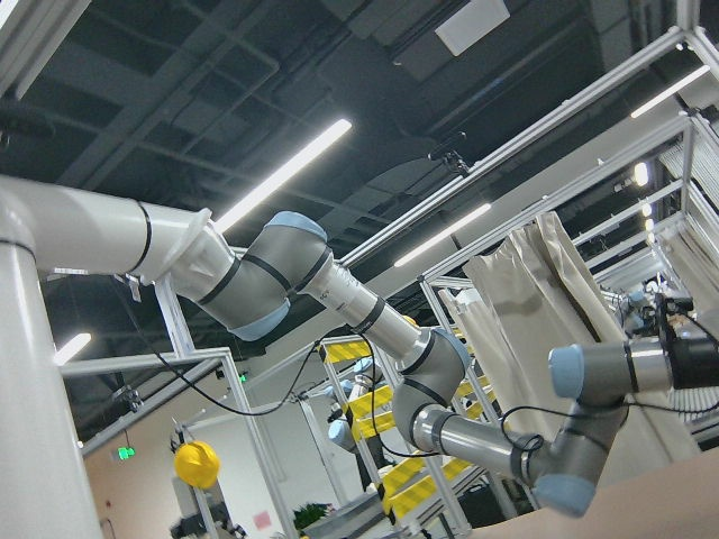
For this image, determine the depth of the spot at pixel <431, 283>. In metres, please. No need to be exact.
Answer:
2.33 metres
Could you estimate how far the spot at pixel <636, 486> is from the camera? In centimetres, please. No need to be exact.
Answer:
123 centimetres
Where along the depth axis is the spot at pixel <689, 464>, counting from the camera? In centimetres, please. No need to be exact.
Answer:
121 centimetres
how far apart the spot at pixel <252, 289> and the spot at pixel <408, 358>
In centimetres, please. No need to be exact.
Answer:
33 centimetres
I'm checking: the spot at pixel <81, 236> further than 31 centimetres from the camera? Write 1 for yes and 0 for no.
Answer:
1
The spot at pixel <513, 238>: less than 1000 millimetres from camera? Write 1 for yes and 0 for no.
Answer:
0
